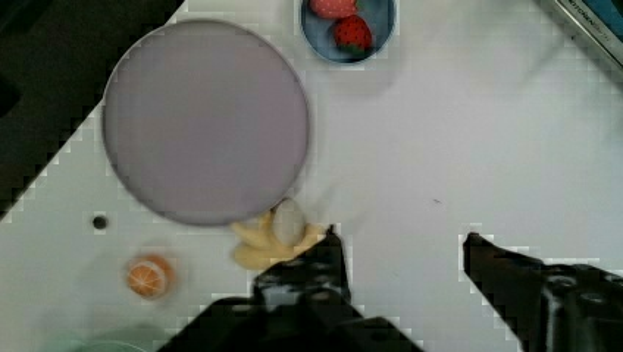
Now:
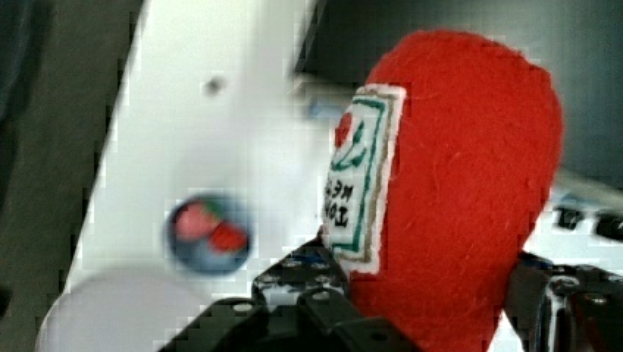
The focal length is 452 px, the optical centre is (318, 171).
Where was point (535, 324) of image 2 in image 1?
on the gripper
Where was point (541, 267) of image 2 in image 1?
on the gripper
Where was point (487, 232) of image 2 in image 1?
out of view
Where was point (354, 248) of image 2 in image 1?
moved
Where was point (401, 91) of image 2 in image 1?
out of view
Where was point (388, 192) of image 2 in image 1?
out of view
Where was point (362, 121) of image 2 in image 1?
out of view
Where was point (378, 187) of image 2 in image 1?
out of view
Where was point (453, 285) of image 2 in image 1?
out of view
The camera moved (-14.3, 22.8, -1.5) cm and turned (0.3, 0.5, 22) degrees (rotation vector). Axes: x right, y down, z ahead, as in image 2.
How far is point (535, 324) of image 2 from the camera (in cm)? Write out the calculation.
Same point in image 1: it moves with the camera, so can't triangulate
Depth by eye ≈ 12.7 cm
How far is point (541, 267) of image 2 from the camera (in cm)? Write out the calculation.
Same point in image 1: it moves with the camera, so can't triangulate
Depth by eye ≈ 13.3 cm
